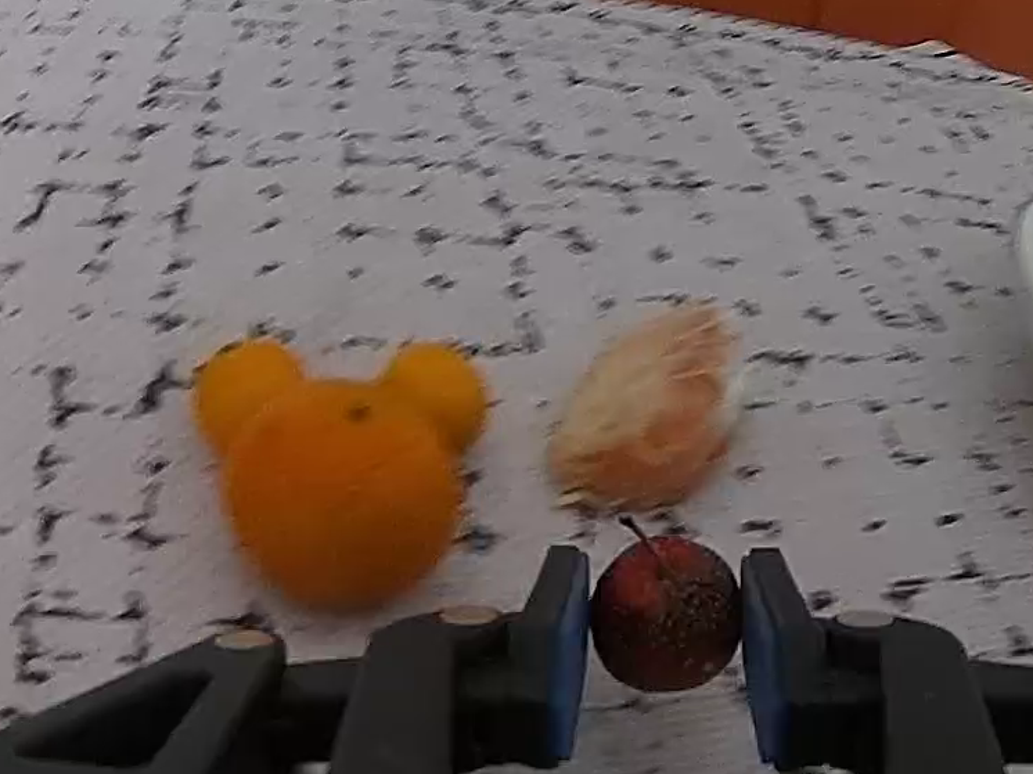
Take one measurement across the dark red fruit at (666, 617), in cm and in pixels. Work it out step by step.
Actual size ~ 2.1 cm
Endpoints: (666, 536), (666, 691)
Size in the image = 691 - 536 = 155 px
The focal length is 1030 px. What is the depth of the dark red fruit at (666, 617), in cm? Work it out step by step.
Distance from the camera = focal length * actual size / size in the image = 1030 * 2.1 / 155 = 14.0 cm
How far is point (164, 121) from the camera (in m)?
0.290
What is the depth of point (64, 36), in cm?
32.2
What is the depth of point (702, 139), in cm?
37.2
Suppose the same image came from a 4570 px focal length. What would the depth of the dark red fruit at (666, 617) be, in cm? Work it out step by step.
Distance from the camera = focal length * actual size / size in the image = 4570 * 2.1 / 155 = 61.9 cm
